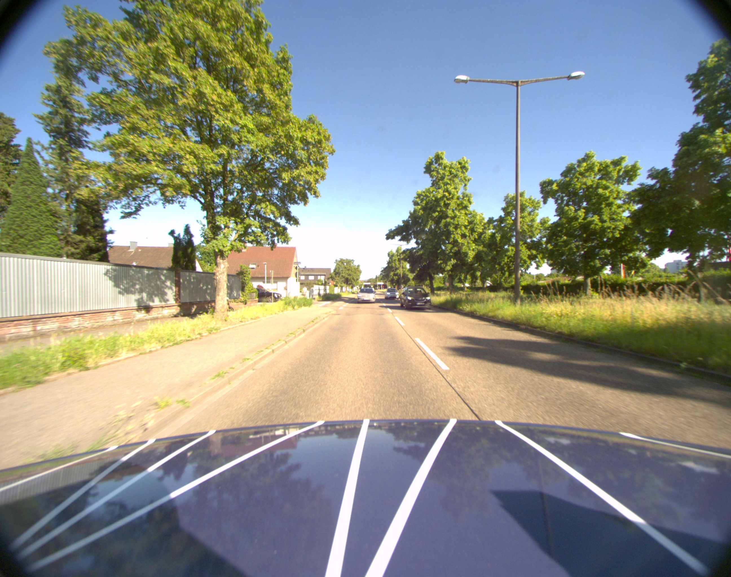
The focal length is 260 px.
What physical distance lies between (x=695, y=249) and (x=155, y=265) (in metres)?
51.9

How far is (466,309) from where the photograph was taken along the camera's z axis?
14.6 meters

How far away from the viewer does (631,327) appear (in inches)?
248

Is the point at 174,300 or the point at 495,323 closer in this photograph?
the point at 495,323

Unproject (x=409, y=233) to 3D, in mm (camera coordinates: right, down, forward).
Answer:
(4720, -6477, 28669)

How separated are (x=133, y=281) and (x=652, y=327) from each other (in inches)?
625

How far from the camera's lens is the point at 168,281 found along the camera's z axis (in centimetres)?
1140

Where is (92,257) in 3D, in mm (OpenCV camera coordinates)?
(-9670, -1207, 9027)

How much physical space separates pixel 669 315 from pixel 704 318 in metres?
0.50

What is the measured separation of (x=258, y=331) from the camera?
9309 millimetres

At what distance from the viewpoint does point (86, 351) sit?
15.8ft

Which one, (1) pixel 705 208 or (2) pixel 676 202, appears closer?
(2) pixel 676 202

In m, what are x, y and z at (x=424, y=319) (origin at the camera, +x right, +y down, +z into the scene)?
(3.06, 1.46, 13.59)

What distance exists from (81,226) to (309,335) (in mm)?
8063

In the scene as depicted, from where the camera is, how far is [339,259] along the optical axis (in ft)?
211

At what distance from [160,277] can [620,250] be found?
37791mm

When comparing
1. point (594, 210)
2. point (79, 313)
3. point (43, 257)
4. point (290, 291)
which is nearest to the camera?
point (43, 257)

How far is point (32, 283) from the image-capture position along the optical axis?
672cm

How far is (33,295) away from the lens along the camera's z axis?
266 inches

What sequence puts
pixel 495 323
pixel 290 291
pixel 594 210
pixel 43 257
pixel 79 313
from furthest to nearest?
1. pixel 290 291
2. pixel 594 210
3. pixel 495 323
4. pixel 79 313
5. pixel 43 257

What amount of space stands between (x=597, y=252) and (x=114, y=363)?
33188 millimetres

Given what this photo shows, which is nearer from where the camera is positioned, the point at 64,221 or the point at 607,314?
the point at 607,314

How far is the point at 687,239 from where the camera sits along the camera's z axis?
14.8m
